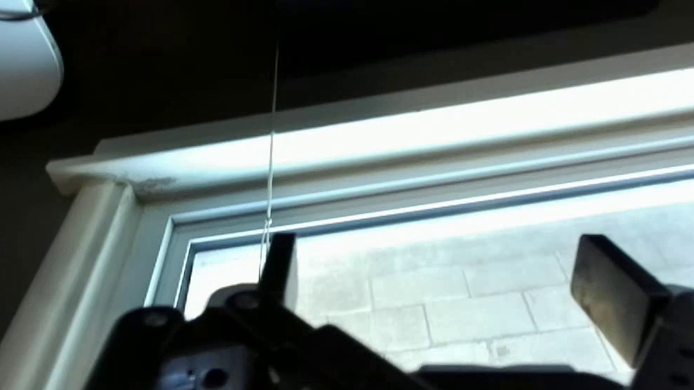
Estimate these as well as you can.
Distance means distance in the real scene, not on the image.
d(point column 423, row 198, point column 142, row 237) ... 288 millimetres
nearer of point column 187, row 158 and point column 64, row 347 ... point column 64, row 347
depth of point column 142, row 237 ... 521 millimetres
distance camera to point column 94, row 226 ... 502 millimetres
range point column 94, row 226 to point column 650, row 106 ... 568 millimetres
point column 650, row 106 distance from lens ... 528 millimetres
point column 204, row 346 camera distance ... 109 millimetres
